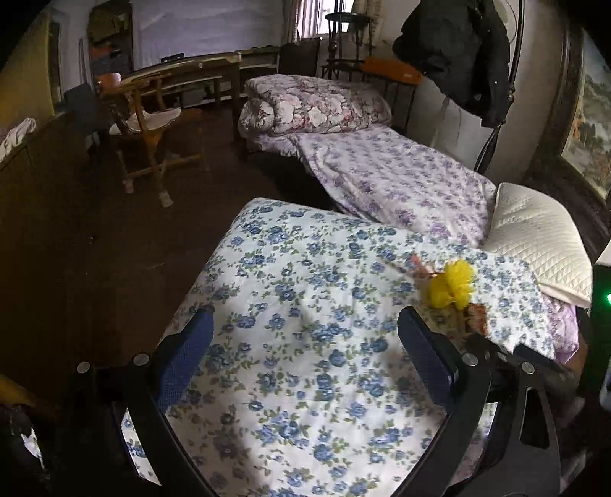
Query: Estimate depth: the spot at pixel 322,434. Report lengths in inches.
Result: 5.4
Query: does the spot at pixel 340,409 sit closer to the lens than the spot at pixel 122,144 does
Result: Yes.
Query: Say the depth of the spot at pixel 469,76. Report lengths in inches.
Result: 23.9
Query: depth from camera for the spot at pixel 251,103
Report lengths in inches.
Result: 41.8
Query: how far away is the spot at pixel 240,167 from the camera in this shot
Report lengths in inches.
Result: 55.7
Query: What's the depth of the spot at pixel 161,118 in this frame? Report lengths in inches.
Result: 37.5
